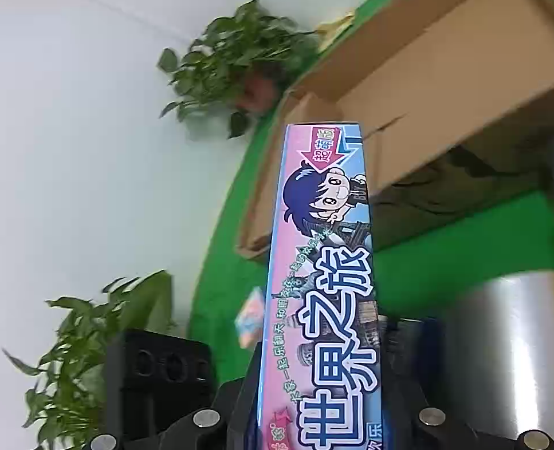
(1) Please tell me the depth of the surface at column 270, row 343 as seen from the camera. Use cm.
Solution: About 9.5 centimeters.
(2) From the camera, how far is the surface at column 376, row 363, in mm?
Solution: The surface at column 376, row 363 sits about 87 millimeters away.
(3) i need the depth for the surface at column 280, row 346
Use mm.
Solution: It's 94 millimeters away.
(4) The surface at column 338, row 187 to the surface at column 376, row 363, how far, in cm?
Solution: That's roughly 6.2 centimeters.
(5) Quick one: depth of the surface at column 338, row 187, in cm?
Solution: About 12.2 centimeters.
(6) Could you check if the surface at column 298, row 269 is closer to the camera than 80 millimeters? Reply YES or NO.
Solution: NO
